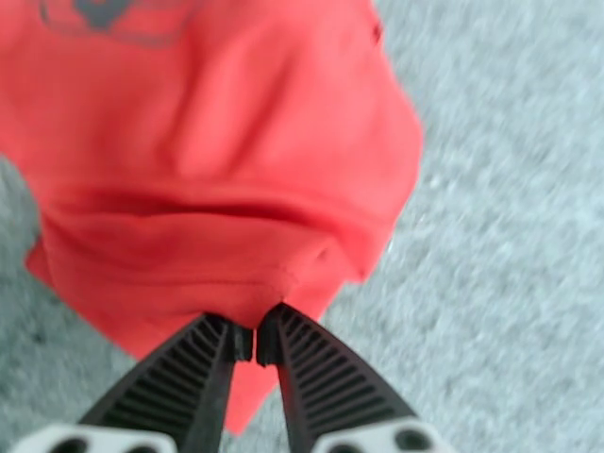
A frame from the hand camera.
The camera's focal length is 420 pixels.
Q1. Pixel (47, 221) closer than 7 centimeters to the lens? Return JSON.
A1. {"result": false}

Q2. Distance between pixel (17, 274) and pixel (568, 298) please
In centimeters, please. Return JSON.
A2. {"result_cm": 23.1}

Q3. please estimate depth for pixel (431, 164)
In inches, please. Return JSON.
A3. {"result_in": 7.6}

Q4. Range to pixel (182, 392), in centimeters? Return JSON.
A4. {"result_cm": 8.8}

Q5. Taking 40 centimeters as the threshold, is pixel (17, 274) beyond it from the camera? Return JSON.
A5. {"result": false}

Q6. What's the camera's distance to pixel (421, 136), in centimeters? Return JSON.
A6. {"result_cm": 18.7}

